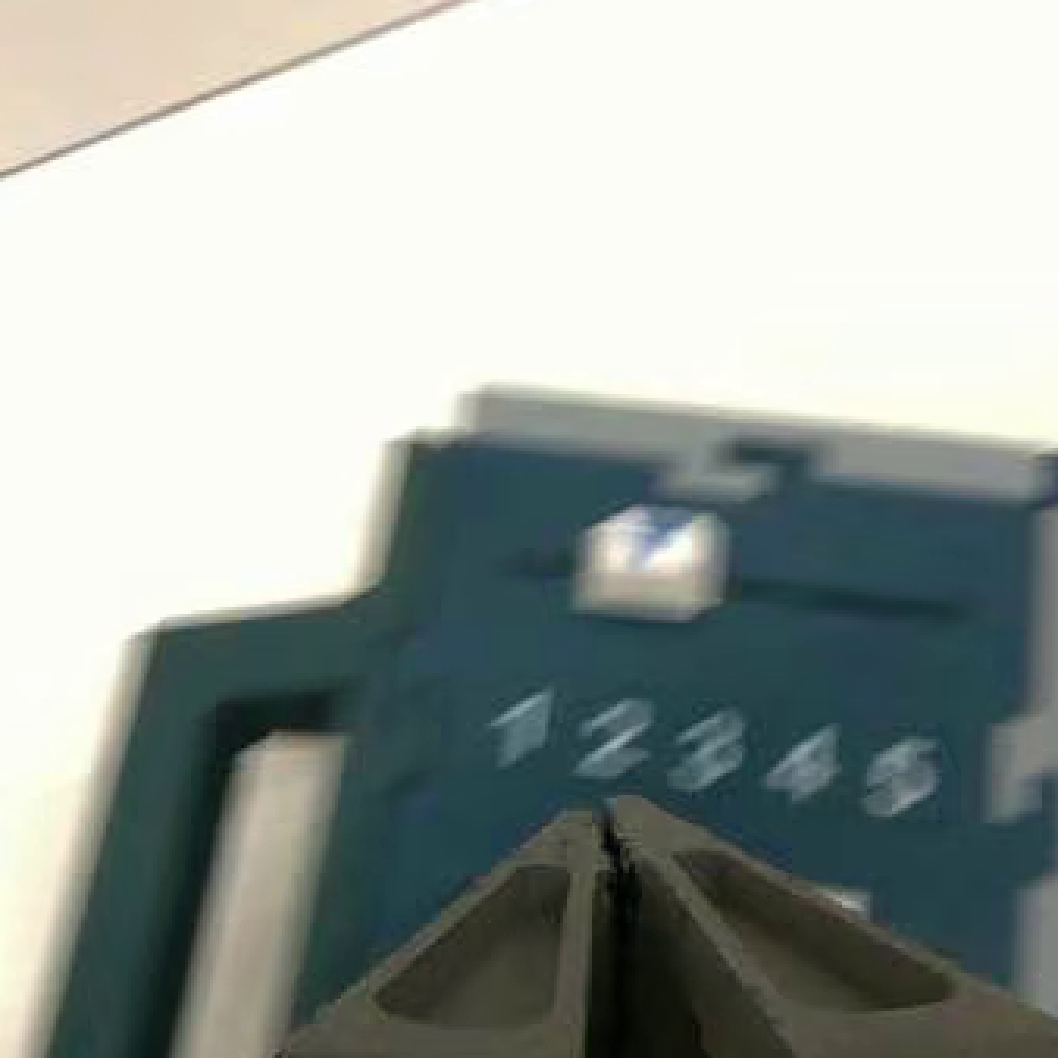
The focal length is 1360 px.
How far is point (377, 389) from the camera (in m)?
0.347
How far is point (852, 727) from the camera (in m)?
0.215
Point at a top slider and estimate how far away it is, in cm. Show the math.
Position in the image: (649, 564)
Edges: (577, 563), (727, 563)
Apparent size = 727 - 577 = 150 px
Actual size: about 2.5 cm
Depth = focal length * actual size / apparent size = 1360 * 2.5 / 150 = 22.7 cm
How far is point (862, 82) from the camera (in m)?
0.367
